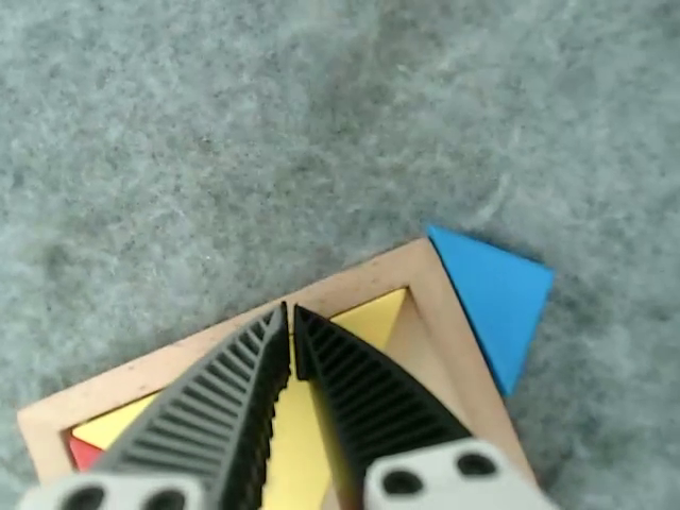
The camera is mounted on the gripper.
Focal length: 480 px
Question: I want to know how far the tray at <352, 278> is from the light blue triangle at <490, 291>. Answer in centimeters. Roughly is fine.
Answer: 3

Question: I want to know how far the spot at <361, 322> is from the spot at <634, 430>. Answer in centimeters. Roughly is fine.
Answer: 7

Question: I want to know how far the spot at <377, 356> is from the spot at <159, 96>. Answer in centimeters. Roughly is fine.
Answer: 9

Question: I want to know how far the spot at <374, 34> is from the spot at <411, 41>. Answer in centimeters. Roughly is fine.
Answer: 1

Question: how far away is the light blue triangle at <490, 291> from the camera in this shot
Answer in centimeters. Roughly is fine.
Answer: 12

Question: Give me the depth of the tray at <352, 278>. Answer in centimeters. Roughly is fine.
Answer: 12

